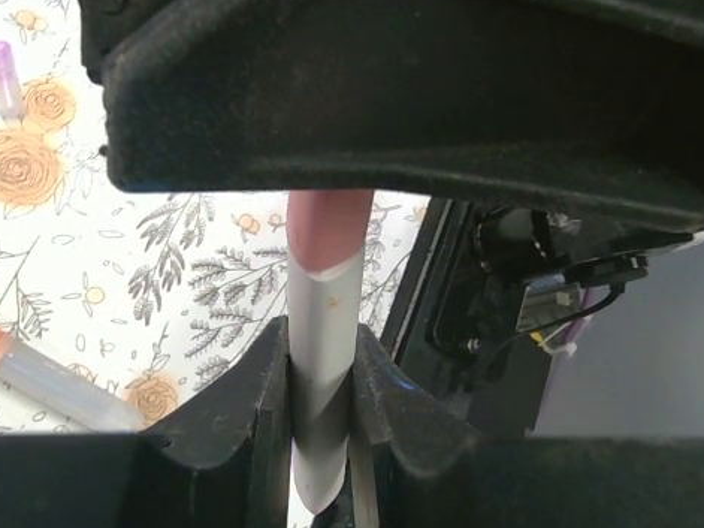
Q1. What distance is the spot at pixel [603, 145] from the camera at? Use a full sentence.
A1. The distance from the camera to the spot at pixel [603, 145] is 8.2 centimetres.

Q2. Which is nearer to us in this shot, the spot at pixel [208, 219] or the spot at pixel [44, 409]? Use a full sentence.
A2. The spot at pixel [208, 219] and the spot at pixel [44, 409] differ in depth, and the closer of them is the spot at pixel [44, 409].

Q3. Depth reading at the spot at pixel [465, 299]? Use a full sentence.
A3. The spot at pixel [465, 299] has a depth from the camera of 42.6 centimetres.

Q4. How far do you reckon the spot at pixel [208, 219] is from the spot at pixel [328, 138]? Use a full sentence.
A4. From the spot at pixel [208, 219] to the spot at pixel [328, 138] it is 29.4 centimetres.

Q5. The spot at pixel [368, 311] and the spot at pixel [111, 424]: which is further from the camera? Use a full sentence.
A5. As for the spot at pixel [368, 311] and the spot at pixel [111, 424], the farther away is the spot at pixel [368, 311].

Q6. Depth estimate for the spot at pixel [328, 138], please. Use a full sentence.
A6. The distance from the camera to the spot at pixel [328, 138] is 6.3 centimetres.

Q7. How far is the spot at pixel [111, 424] located from the spot at pixel [368, 311]? Use a full sentence.
A7. The straight-line distance between the spot at pixel [111, 424] and the spot at pixel [368, 311] is 17.6 centimetres.

